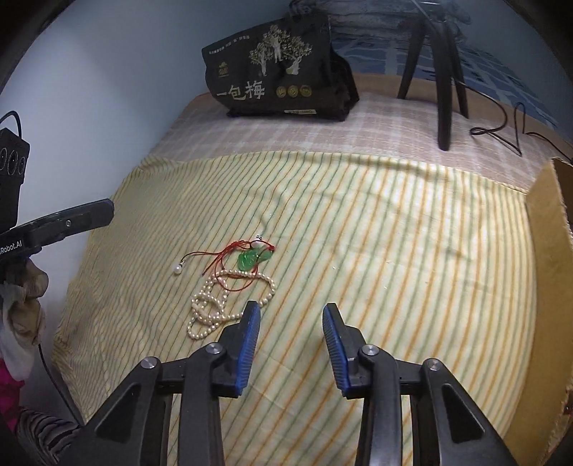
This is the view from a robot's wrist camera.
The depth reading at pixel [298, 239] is 175 mm.
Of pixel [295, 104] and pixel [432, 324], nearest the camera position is pixel [432, 324].
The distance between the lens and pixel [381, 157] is 182 mm.
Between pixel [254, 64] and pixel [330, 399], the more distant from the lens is pixel [254, 64].
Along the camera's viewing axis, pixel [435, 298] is 122 mm out.
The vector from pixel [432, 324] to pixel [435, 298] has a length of 18 mm.
